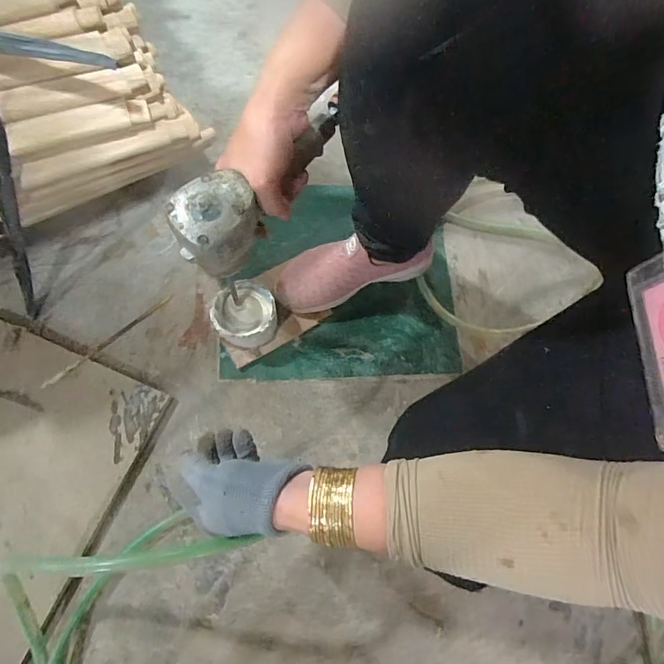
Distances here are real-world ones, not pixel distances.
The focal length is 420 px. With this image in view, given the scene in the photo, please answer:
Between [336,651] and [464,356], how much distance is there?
0.412 m

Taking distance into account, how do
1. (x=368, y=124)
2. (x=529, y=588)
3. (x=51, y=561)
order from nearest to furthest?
(x=529, y=588), (x=51, y=561), (x=368, y=124)

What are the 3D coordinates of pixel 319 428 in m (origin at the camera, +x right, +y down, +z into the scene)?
(-0.017, 0.133, 0.574)

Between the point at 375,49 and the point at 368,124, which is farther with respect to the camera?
the point at 368,124

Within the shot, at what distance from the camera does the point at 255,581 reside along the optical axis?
518 mm

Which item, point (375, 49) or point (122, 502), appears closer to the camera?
point (375, 49)

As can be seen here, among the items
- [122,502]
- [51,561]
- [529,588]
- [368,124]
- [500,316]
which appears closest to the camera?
[529,588]

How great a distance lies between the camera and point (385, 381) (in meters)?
0.594

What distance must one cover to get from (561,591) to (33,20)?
0.597 m

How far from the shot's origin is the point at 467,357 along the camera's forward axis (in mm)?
617

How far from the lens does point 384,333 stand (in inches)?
24.04

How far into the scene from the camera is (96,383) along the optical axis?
21.96 inches

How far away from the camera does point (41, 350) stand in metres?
0.566

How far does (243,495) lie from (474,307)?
1.500 feet

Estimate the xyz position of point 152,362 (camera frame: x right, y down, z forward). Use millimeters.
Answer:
(-253, 43, 586)

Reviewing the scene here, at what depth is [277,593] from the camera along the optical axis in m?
0.514

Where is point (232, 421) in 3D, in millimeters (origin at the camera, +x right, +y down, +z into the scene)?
(-137, 123, 571)

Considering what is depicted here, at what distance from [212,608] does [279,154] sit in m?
0.520

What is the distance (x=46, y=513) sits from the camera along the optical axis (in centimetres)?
52.2

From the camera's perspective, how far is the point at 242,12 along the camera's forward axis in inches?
30.98

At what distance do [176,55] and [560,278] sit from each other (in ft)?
2.496

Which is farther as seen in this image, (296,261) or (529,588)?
(296,261)

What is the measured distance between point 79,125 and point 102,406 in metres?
0.341
